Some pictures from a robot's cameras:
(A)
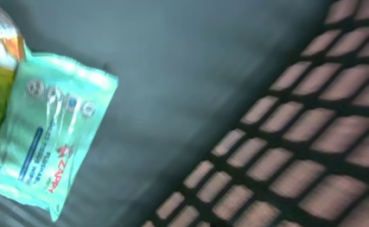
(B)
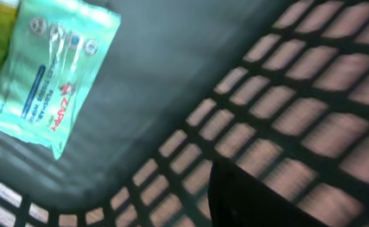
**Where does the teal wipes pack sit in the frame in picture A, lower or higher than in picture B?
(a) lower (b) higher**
a

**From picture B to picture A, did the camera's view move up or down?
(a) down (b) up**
b

